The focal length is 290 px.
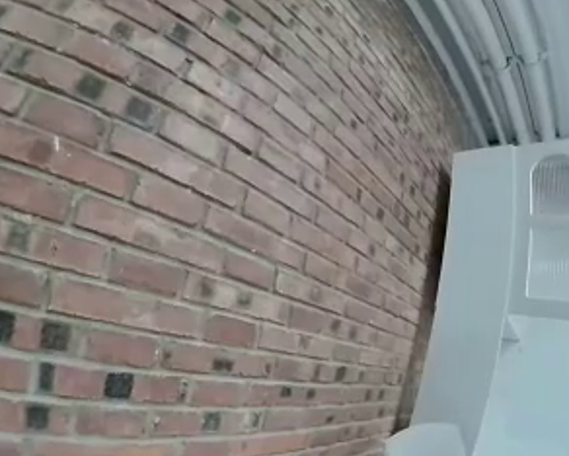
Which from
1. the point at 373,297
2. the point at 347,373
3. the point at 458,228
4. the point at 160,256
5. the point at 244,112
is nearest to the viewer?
the point at 160,256

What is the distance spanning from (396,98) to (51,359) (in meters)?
1.16

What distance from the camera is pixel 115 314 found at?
1.218 ft

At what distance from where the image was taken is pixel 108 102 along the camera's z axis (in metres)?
0.41

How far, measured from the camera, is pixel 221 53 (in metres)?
0.55

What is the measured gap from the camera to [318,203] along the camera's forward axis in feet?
2.23

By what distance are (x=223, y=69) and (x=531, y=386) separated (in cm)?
176.9

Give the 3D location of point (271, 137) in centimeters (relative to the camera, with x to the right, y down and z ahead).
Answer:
(-2.5, -18.2, 60.5)

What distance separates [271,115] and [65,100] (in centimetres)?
37.0

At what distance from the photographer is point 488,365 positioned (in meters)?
0.74

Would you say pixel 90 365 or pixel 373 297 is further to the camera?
pixel 373 297

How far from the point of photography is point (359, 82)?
2.783 feet

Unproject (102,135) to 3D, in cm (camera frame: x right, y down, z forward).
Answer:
(-25.6, -14.5, 39.5)

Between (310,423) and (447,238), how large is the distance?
83.7 centimetres

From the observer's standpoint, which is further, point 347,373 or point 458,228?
point 458,228

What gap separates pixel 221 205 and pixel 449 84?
5.109 ft

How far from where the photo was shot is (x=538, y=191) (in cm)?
92.0

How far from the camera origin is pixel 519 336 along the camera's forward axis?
1130 mm

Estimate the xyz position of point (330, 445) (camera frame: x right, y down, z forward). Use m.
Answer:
(0.128, 0.572, 0.634)

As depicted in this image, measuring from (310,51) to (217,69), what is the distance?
0.29 meters

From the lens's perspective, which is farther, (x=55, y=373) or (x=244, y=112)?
(x=244, y=112)

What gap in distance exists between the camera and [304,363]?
0.60 metres

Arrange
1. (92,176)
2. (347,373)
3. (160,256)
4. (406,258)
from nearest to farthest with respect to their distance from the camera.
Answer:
(92,176) → (160,256) → (347,373) → (406,258)
